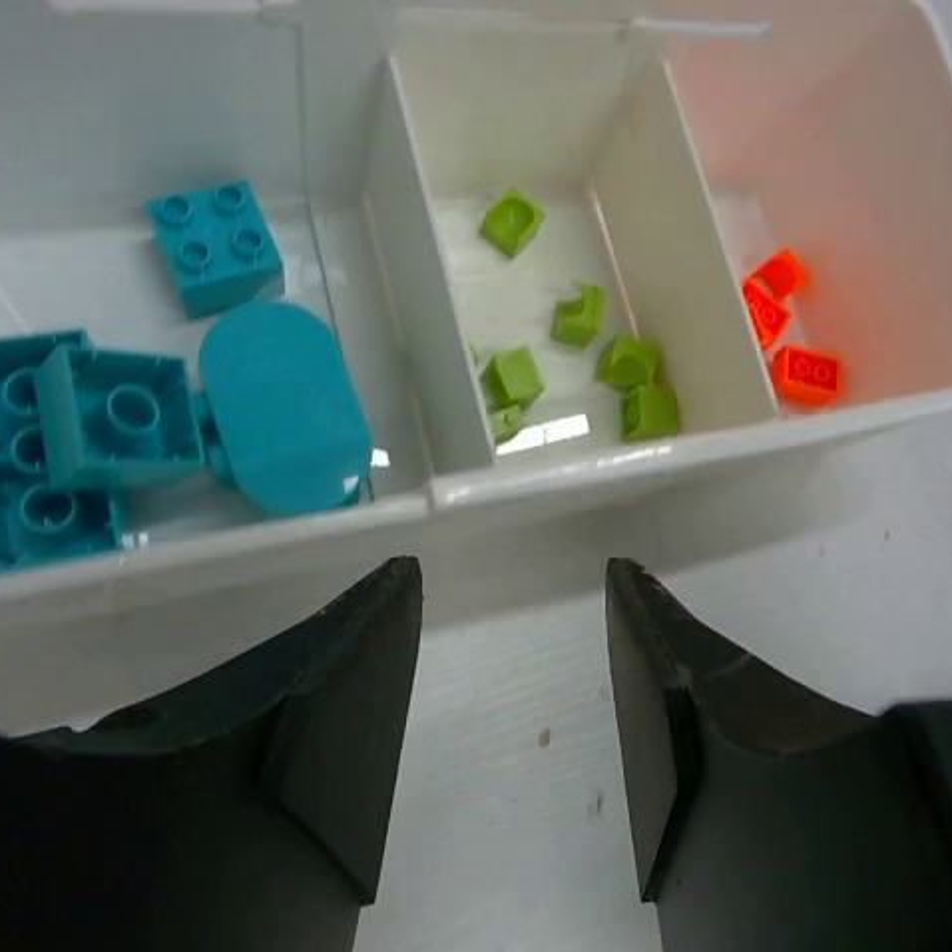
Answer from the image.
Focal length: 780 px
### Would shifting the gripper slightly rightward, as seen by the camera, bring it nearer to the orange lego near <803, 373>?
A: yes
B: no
A

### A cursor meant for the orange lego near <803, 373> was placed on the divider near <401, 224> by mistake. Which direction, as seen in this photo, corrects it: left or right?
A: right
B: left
A

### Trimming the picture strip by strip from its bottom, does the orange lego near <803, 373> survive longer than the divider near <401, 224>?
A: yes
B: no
B

